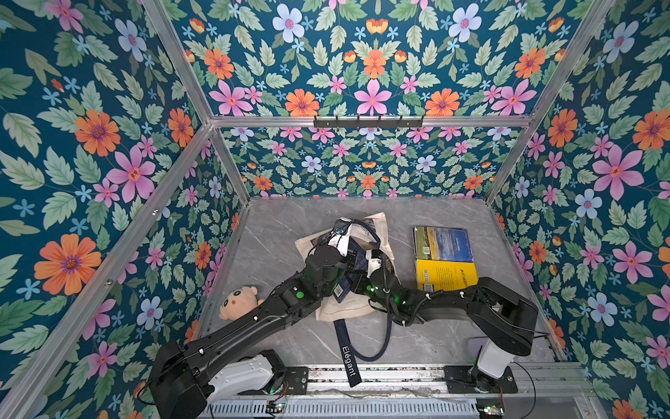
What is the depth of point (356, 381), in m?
0.747
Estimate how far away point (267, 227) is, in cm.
111.7
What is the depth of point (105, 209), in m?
0.583
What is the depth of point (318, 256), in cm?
53.4
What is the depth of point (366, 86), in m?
0.865
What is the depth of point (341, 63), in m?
0.806
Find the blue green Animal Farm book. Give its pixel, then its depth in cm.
(430, 242), 99.4 cm
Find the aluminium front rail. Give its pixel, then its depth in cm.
(520, 391), 73.6 cm
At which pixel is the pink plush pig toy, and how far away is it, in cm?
(234, 305), 81.3 cm
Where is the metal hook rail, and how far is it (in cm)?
(400, 124), 94.1 cm
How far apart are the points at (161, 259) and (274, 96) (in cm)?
63.4
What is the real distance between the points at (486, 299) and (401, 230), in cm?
60.3
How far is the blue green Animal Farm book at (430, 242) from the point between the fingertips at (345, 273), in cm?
36.7
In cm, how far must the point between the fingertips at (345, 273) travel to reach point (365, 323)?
18.4
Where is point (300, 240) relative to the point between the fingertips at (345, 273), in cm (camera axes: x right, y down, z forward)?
-16.1, -10.5, 5.4
